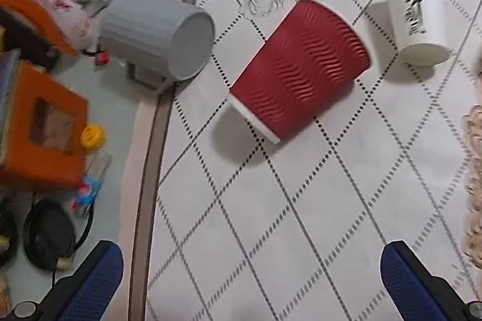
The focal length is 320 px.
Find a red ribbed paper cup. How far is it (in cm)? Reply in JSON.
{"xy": [302, 70], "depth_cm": 23.1}
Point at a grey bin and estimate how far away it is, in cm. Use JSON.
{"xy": [160, 37], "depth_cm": 26.2}
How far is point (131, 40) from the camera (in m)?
0.277
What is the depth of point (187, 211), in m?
0.291
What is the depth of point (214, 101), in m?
0.314
